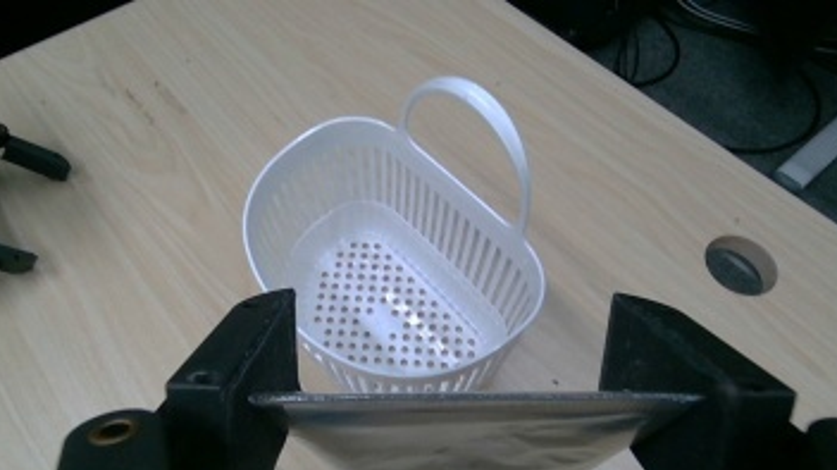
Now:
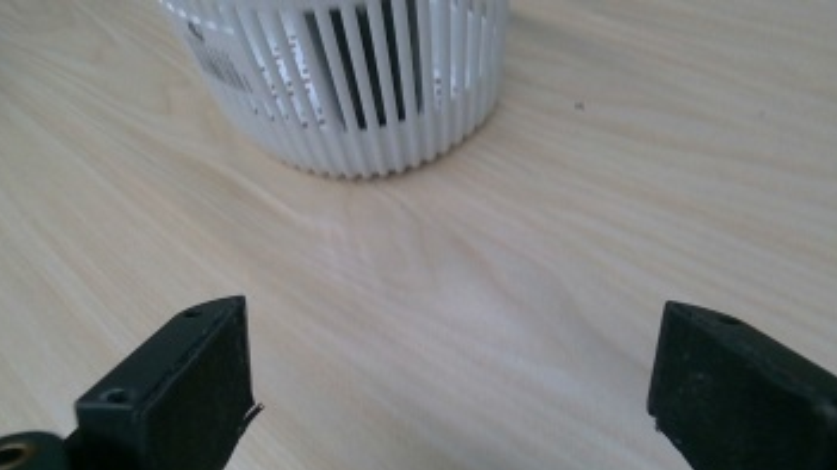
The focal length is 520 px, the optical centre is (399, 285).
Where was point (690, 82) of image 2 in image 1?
hidden
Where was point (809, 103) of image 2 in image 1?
hidden
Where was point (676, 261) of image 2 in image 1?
out of view
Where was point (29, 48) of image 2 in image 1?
[137, 188]
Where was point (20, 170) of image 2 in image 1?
[127, 324]
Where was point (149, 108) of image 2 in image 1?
[232, 287]
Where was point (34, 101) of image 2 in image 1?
[140, 251]
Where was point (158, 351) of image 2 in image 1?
on the gripper
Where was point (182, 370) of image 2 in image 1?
on the gripper
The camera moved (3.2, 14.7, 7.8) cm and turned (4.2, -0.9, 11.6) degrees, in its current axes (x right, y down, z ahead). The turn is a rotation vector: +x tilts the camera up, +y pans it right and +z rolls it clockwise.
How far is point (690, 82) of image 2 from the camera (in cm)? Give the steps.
Match in image 1: hidden, so can't triangulate
Estimated depth ≈ 24.3 cm
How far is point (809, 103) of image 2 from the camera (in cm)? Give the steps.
Match in image 1: hidden, so can't triangulate
Estimated depth ≈ 22.7 cm
